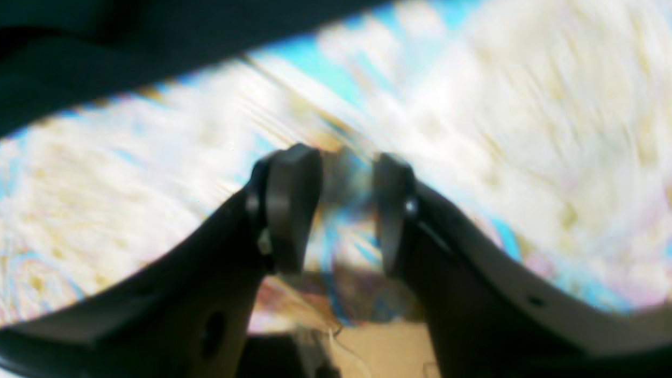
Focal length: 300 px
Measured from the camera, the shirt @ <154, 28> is 139 millimetres away.
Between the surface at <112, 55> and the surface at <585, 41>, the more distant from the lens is the surface at <112, 55>.
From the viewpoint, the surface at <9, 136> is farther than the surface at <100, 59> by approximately 26 millimetres.
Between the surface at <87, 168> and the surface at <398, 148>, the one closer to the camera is the surface at <398, 148>.
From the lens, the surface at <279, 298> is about 154 millimetres away.
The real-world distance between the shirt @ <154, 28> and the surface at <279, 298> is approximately 145 millimetres.
